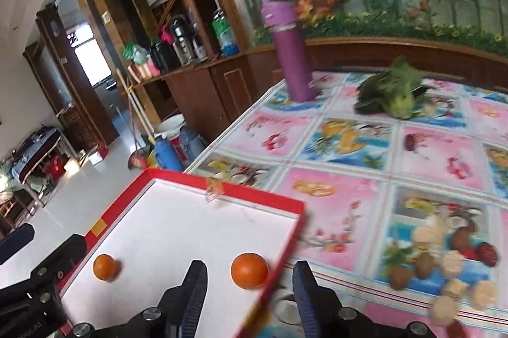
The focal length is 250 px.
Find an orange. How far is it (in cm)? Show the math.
Pixel: (248, 270)
Edge pixels: (230, 270), (268, 270)
Span in pixels = 268 - 230 = 38 px
Actual span ~ 3.3 cm
Distance = focal length * actual span / span in pixels = 250 * 3.3 / 38 = 21.7 cm
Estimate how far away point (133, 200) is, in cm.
35.5
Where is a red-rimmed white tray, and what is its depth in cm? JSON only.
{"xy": [162, 223], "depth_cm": 31.2}
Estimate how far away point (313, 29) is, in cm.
103.0
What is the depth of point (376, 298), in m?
0.180
